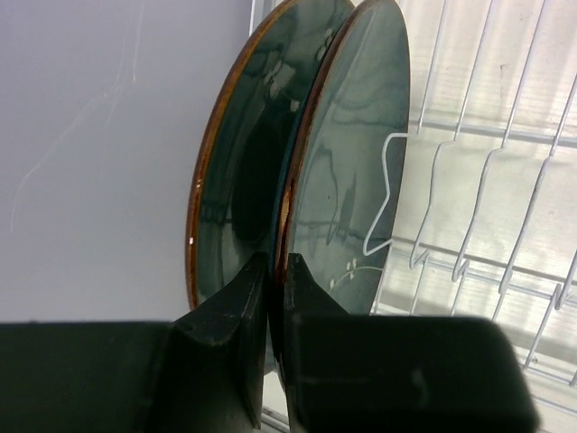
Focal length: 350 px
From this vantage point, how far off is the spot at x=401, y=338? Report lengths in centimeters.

3.3 cm.

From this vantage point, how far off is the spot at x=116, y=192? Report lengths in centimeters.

25.3 cm.

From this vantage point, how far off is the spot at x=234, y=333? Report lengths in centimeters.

6.6 cm.

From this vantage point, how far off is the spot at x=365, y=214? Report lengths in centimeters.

23.8 cm.

